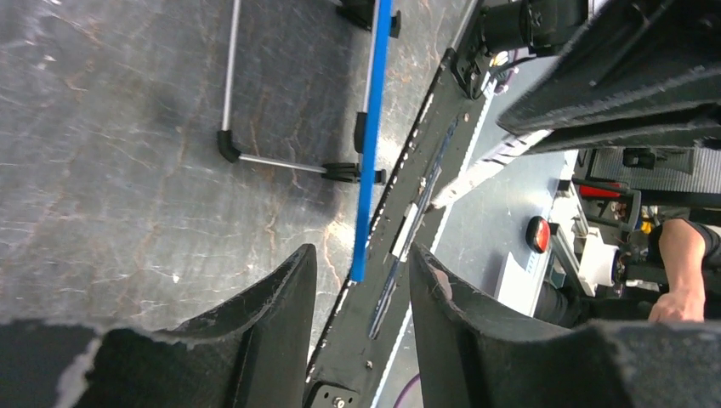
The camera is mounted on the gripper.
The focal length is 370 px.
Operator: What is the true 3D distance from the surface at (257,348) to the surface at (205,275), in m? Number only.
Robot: 0.230
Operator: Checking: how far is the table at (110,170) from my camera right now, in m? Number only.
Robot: 0.228
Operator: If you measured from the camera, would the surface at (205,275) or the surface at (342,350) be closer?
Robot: surface at (205,275)
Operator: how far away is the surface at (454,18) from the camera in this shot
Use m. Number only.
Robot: 0.484
